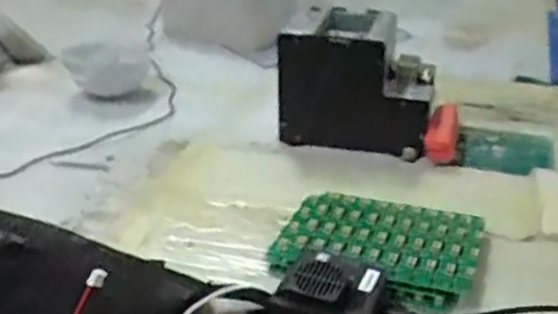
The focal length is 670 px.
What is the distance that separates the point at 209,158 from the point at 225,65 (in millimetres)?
374

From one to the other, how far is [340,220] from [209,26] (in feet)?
2.390

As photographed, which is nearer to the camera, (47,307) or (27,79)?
(47,307)

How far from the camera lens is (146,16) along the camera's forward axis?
1.206 meters

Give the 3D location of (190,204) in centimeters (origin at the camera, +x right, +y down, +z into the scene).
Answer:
(-9.3, 5.0, 71.2)

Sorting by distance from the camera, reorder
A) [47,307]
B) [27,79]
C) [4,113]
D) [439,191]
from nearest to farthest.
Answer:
[47,307]
[439,191]
[4,113]
[27,79]

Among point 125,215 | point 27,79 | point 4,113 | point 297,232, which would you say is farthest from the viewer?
point 27,79

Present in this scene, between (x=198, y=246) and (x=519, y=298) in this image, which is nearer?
(x=519, y=298)

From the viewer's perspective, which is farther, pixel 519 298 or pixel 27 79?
pixel 27 79

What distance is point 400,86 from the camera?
2.569 ft

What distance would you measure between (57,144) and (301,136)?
29.4 centimetres

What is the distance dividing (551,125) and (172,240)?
1.926 ft

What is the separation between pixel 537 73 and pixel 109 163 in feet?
2.314

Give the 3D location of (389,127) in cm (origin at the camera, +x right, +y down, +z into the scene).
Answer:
(13.1, -3.6, 79.4)

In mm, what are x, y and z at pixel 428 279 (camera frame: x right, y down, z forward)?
(128, 105, 563)

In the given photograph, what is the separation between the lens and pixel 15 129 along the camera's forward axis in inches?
33.82

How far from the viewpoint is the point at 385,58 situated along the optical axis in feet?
2.529

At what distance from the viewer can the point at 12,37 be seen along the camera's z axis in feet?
3.441

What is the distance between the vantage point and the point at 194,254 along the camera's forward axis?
642mm

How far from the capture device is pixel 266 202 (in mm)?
727

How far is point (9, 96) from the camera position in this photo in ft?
3.109

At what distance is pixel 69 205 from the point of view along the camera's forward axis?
72.1 centimetres

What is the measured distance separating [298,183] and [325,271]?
25.8cm
